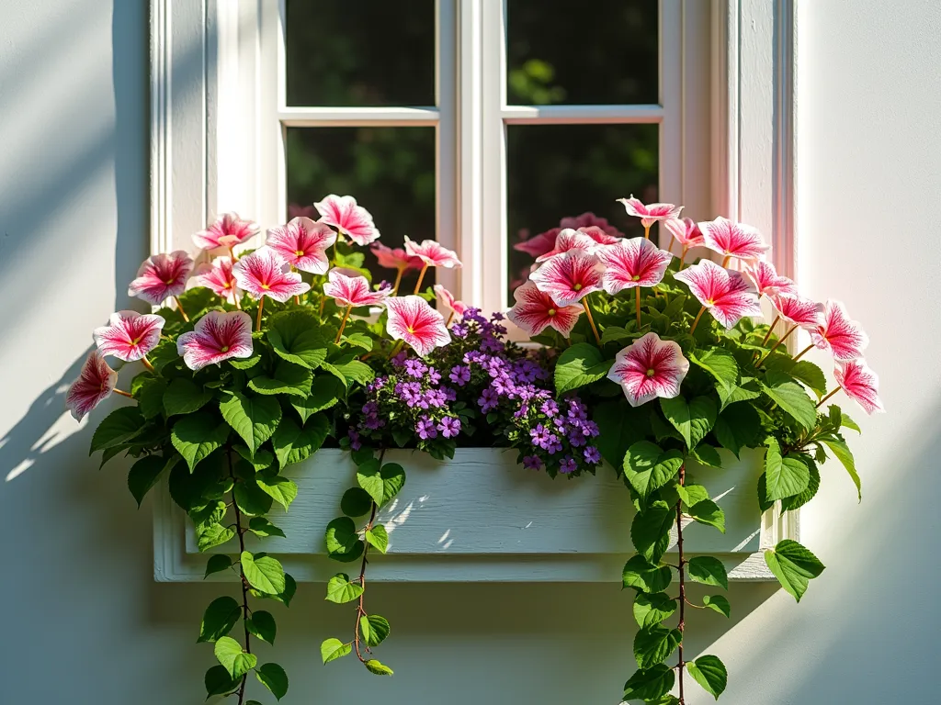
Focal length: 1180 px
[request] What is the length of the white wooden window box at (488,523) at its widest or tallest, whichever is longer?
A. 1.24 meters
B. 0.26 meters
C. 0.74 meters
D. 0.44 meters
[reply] C. 0.74 meters
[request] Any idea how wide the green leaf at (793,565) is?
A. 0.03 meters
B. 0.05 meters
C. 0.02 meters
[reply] B. 0.05 meters
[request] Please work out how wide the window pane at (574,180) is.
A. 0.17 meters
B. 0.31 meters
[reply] A. 0.17 meters
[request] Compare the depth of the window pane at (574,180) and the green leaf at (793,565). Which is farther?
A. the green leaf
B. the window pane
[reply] B. the window pane
